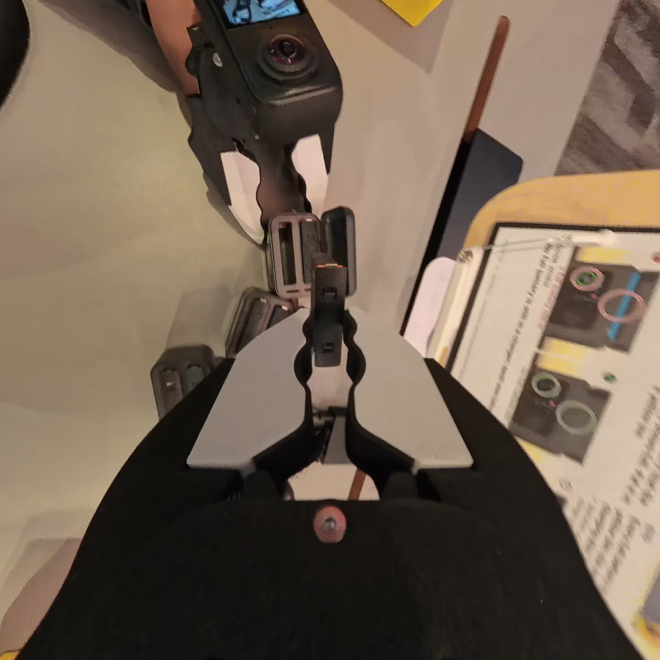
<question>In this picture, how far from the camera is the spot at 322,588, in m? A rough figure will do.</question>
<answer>Roughly 0.04 m from the viewpoint.</answer>
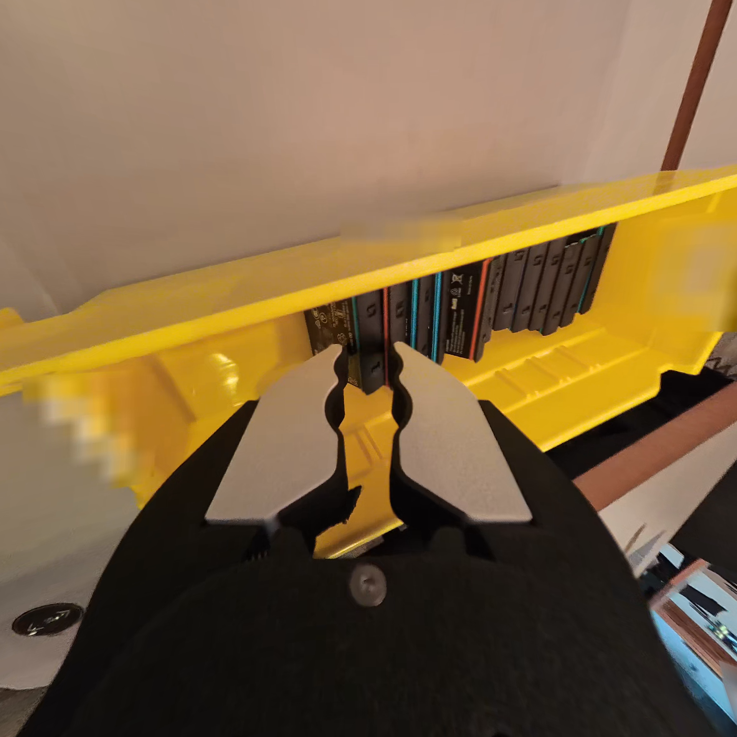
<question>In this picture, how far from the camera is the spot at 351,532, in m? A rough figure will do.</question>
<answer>Roughly 0.13 m from the viewpoint.</answer>
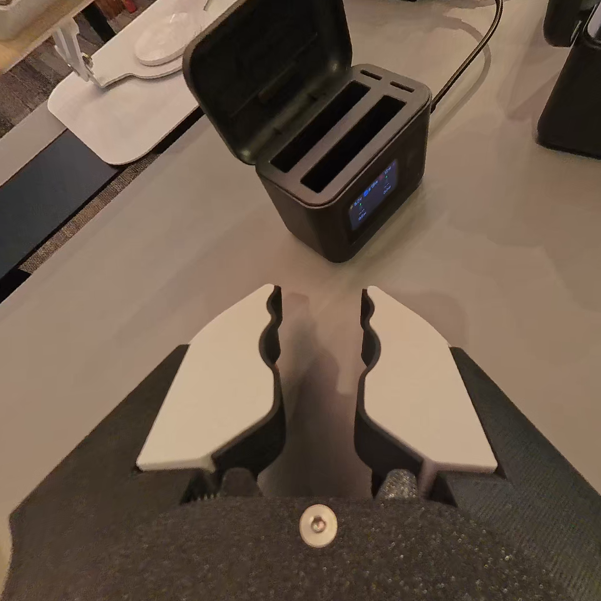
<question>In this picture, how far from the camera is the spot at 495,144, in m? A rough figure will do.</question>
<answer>Roughly 0.17 m from the viewpoint.</answer>
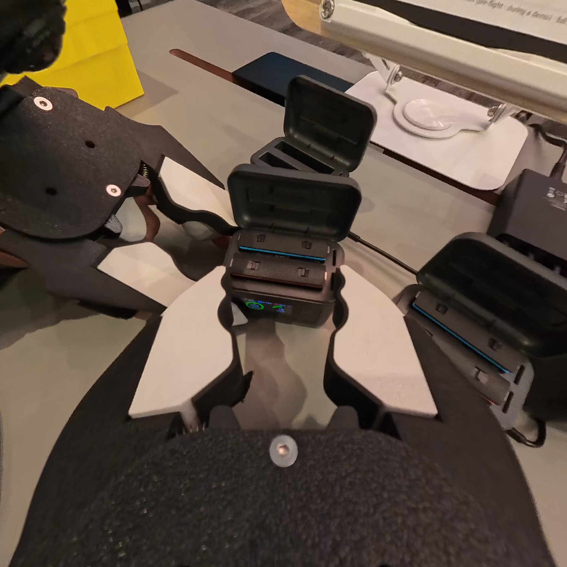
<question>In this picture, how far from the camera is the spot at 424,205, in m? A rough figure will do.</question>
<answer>Roughly 0.24 m from the viewpoint.</answer>
